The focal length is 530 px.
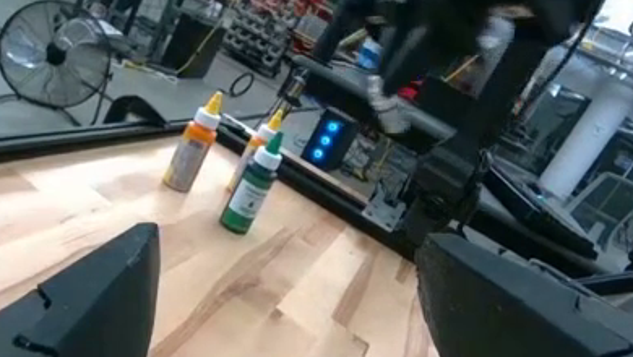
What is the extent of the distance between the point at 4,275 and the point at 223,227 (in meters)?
0.27

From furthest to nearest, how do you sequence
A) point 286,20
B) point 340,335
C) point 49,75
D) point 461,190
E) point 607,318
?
point 286,20, point 49,75, point 461,190, point 340,335, point 607,318

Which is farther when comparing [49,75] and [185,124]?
[49,75]

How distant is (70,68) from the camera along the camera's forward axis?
260.4cm

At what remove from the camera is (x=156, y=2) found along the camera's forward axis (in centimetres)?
375.1

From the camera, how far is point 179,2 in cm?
379.7

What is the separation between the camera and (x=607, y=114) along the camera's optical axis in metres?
4.35

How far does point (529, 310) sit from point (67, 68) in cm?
291.6

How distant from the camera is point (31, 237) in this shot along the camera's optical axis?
0.39m

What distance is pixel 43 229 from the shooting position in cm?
40.2

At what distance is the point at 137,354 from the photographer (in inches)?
3.35

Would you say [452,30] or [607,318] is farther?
[452,30]

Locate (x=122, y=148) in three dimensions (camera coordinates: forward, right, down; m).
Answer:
(0.633, -0.244, -0.037)

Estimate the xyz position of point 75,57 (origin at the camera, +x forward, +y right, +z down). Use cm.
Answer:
(259.4, -126.4, -63.4)

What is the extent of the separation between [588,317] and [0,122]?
9.261ft

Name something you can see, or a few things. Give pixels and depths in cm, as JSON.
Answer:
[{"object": "green bottle", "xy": [250, 185], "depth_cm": 56.6}]

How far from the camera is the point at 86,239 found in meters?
0.42

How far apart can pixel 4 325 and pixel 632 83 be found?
4.96m
